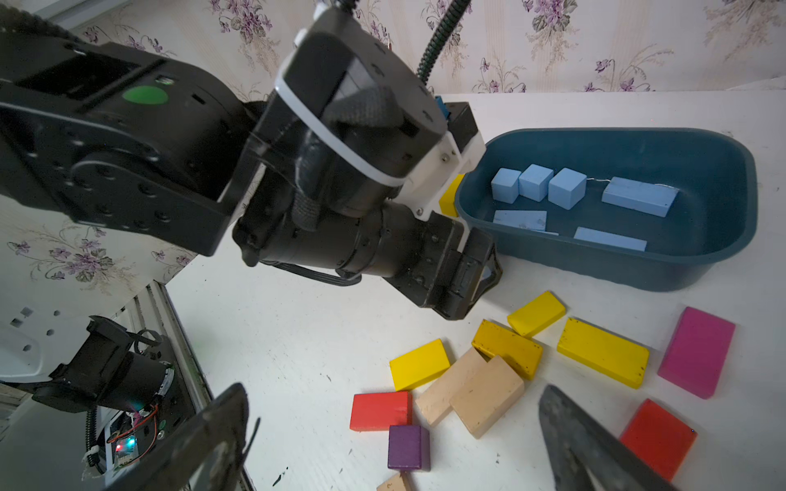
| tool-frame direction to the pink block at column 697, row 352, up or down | down |
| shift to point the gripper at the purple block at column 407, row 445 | 0.9 cm to the right / 16.0 cm down |
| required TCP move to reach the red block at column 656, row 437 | 18.5 cm to the right / 11.5 cm down / 5.7 cm forward |
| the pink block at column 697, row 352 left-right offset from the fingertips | 23.5 cm to the right |
